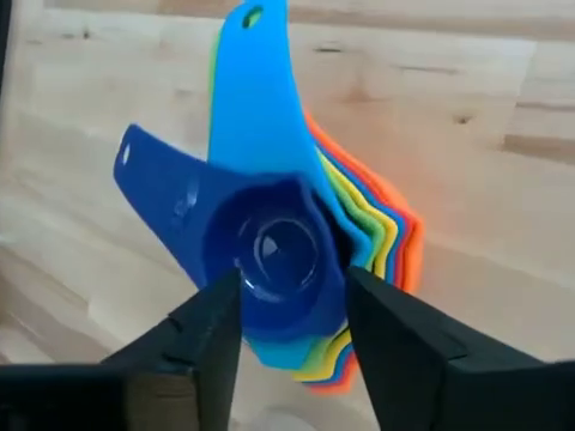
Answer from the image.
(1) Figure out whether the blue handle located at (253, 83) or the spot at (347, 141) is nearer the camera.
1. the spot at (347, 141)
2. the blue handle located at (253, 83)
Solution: 2
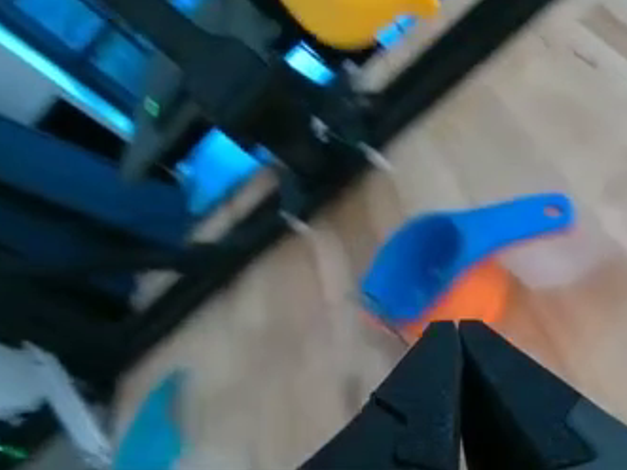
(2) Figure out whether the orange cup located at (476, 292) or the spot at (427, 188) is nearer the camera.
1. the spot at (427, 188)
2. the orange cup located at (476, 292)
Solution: 2
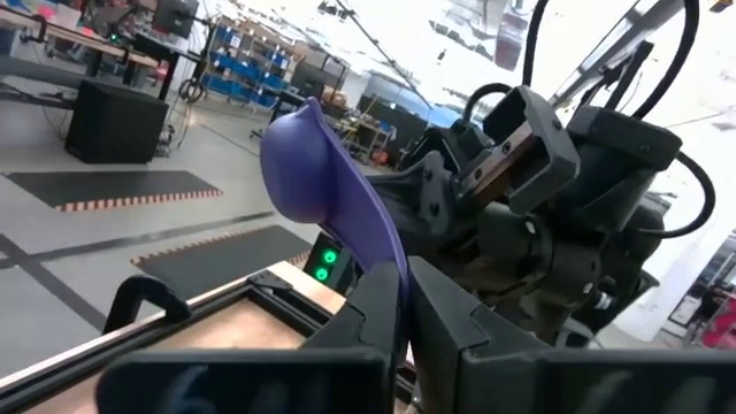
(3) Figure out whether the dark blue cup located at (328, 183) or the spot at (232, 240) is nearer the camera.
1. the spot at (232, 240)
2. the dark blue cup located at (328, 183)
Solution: 2
